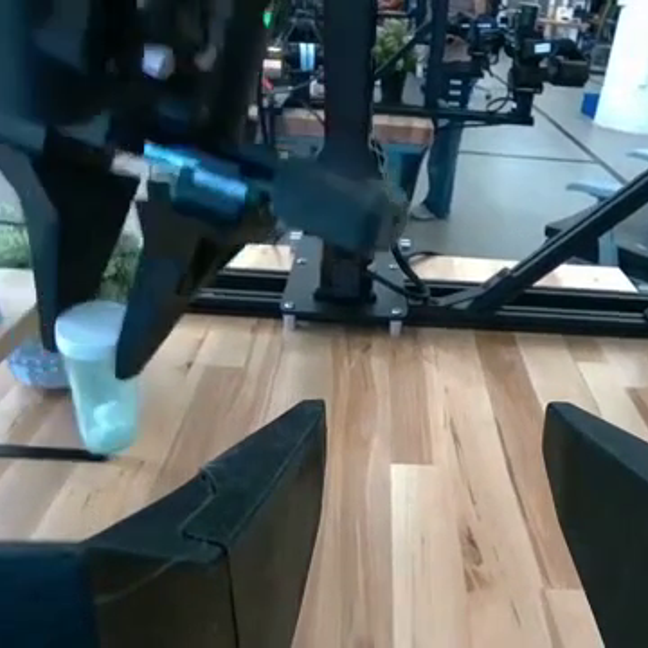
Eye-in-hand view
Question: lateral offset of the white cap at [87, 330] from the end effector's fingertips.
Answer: 12.4 cm to the left.

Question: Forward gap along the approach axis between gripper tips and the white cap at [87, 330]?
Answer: 10.5 cm.

